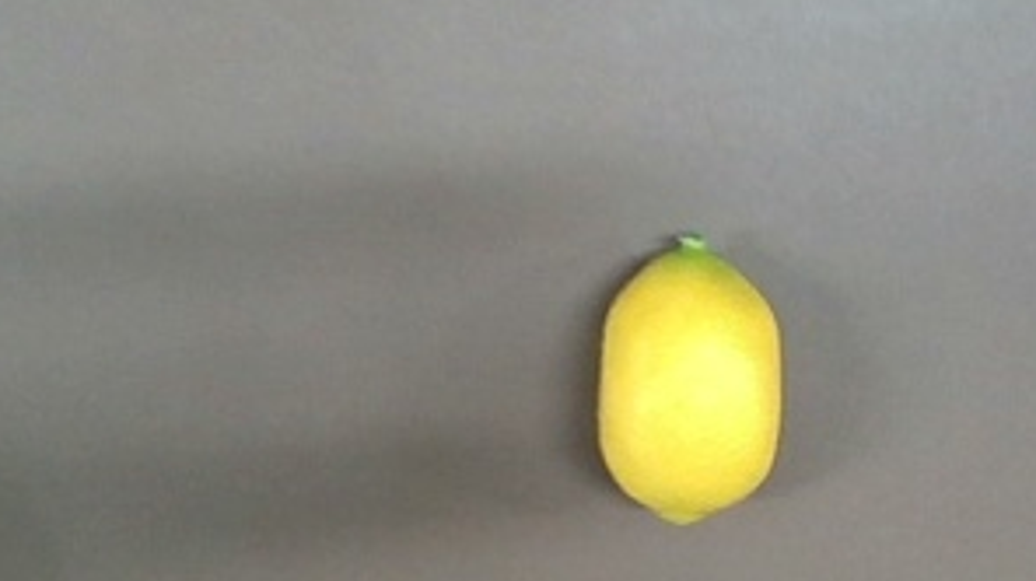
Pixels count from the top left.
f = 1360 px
**Question:** Ignore everything else; how wide is the lemon at [691, 337]? Tell me briefly.
**Answer:** Approximately 55 mm.

**Question:** The lemon at [691, 337]: how long? Answer in a sentence.
**Answer:** I'd guess 90 mm.

**Question:** distance from camera to the lemon at [691, 337]? Answer in a sentence.
**Answer:** I'd estimate 405 mm.

